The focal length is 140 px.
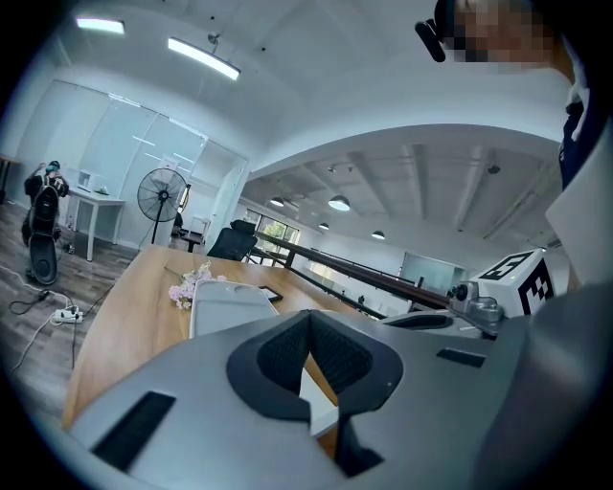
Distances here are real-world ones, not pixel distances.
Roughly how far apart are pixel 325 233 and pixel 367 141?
14.615 ft

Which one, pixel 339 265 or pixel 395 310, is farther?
pixel 395 310

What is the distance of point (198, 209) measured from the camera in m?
3.321

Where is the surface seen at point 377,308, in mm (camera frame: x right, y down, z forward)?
(2150, 2004, 3935)

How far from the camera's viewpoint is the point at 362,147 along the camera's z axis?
1.336 metres

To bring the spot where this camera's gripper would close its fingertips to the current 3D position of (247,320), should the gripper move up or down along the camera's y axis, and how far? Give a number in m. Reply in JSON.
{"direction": "down", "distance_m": 0.113}

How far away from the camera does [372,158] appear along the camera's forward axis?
2.587 m

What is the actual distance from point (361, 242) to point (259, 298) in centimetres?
551.5

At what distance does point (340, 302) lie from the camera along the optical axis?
31.91 inches

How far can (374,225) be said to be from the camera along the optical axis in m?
4.941

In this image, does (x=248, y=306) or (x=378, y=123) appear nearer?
(x=248, y=306)

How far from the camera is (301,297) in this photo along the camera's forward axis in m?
0.721

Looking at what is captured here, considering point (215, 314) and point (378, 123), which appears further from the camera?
point (378, 123)

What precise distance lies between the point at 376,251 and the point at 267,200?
4464 millimetres

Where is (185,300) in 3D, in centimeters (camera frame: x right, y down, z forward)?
(-34.2, 16.1, 32.0)

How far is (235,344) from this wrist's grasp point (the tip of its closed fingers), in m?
0.067

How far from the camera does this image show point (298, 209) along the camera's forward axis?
5331 mm

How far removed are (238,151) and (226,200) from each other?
1.000 metres

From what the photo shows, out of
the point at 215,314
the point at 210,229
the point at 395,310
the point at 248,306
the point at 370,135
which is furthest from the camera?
the point at 395,310

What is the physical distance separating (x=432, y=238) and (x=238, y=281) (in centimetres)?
532.8

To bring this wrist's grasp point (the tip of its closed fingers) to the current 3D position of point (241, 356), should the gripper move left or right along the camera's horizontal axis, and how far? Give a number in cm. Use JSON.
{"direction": "left", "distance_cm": 3.7}

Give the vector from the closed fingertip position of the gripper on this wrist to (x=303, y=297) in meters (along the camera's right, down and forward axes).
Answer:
(-0.029, 0.231, 0.621)

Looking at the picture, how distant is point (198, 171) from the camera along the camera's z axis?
9.611 ft

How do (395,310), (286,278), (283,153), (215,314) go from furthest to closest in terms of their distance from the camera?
(395,310) > (283,153) > (286,278) > (215,314)

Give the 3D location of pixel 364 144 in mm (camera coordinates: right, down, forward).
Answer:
(595, -1034, 1278)

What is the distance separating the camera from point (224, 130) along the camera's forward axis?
2066 mm

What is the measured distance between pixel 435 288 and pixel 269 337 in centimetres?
598.0
